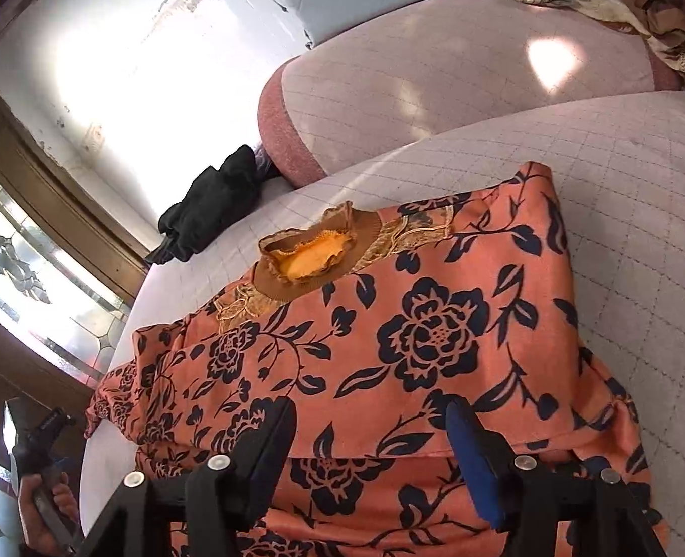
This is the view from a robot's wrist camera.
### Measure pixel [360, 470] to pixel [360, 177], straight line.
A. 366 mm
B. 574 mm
A

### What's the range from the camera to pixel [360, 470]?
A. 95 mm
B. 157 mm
B

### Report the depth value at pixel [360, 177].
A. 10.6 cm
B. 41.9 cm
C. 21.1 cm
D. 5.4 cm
B

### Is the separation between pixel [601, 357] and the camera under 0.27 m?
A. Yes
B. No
A

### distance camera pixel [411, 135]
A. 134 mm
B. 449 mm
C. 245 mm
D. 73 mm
B

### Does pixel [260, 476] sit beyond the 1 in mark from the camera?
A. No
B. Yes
B

